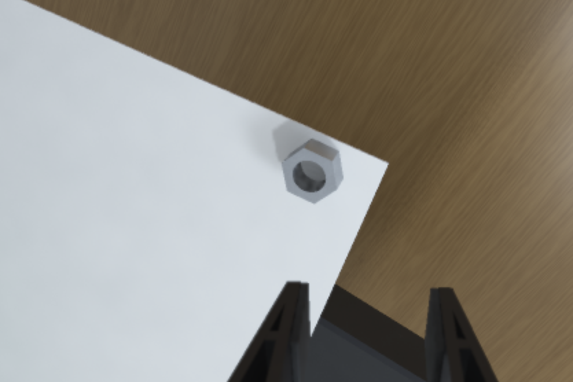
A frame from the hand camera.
do i go right to grab the nut? (Y/N) Answer: N
So if I just push forward from here, do I pass within 50 mm of point (x=171, y=311)? (Y/N) Answer: N
What is the depth value of the nut? Roughly is fine. Tell me briefly. Answer: Depth: 214 mm.
